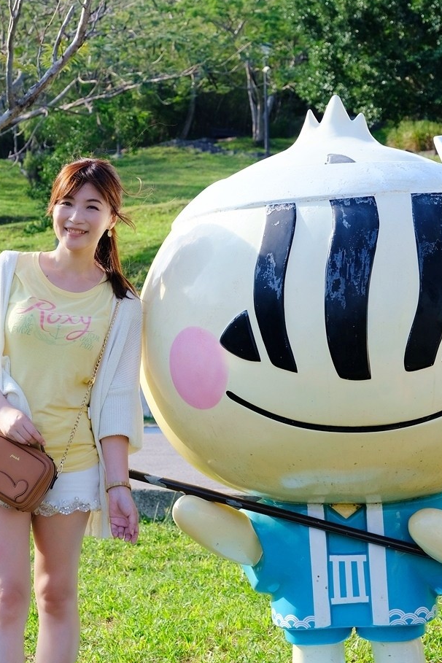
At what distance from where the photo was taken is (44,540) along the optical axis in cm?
329

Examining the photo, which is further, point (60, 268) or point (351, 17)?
point (351, 17)

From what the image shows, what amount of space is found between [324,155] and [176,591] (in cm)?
268

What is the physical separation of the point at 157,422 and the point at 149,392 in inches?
5.4

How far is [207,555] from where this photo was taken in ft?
20.4

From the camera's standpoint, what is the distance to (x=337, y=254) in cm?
319

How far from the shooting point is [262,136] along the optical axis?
39321mm

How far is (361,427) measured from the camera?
3239 millimetres

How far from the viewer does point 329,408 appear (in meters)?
3.21

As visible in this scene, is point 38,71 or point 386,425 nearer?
point 386,425

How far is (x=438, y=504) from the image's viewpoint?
3.57 m

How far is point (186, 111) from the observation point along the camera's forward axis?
41.9 metres

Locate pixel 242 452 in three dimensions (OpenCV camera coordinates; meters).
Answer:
(0.07, 0.38, 3.39)

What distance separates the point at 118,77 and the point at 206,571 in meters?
16.2

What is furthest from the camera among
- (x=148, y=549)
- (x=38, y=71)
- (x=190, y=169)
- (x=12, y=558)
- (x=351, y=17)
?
(x=190, y=169)

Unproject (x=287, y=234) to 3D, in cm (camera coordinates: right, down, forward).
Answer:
(20, -29, 326)

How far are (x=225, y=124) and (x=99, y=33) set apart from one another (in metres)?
24.9

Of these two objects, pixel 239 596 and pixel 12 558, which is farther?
pixel 239 596

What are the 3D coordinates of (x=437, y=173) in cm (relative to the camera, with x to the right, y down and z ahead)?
(68, -50, 341)

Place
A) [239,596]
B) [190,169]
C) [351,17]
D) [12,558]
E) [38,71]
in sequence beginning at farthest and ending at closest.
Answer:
[190,169]
[351,17]
[38,71]
[239,596]
[12,558]

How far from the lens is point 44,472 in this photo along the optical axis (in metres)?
3.08

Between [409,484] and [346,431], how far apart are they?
1.12ft

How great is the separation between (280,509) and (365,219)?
980 millimetres
